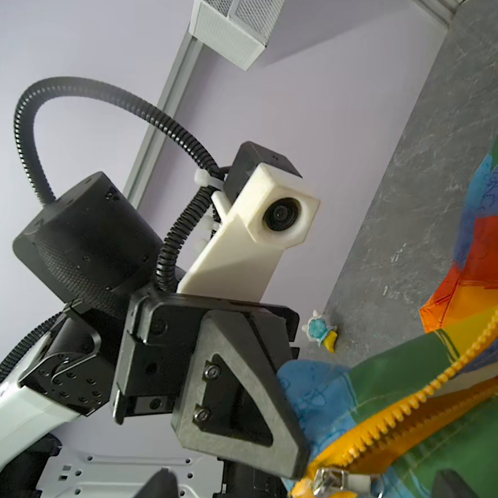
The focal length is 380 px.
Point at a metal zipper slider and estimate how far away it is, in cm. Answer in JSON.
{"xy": [333, 480], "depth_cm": 14.1}
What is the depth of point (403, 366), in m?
0.165
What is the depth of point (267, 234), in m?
0.187
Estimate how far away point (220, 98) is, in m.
0.646
